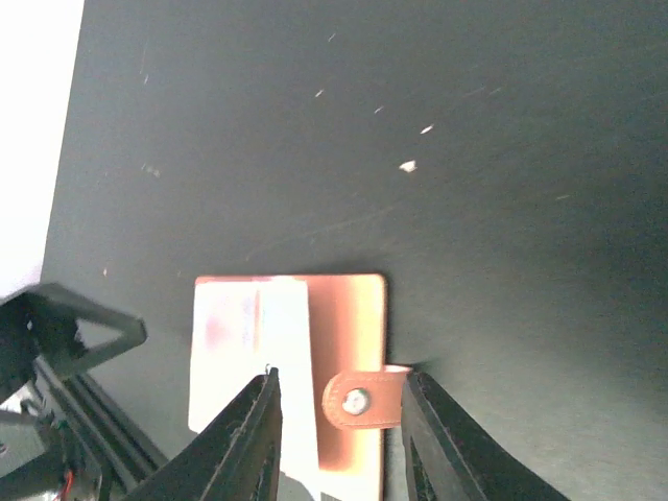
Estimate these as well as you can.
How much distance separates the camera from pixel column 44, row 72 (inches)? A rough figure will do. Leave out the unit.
24
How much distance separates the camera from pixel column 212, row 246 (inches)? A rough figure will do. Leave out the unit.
12
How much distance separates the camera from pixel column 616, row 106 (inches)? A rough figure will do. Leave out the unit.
5
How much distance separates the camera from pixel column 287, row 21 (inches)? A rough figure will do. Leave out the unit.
10
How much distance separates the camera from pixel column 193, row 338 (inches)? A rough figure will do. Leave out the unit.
11
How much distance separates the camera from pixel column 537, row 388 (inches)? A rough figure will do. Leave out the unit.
6
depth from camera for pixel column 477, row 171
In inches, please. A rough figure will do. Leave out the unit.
7
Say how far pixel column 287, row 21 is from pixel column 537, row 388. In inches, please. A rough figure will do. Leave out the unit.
10
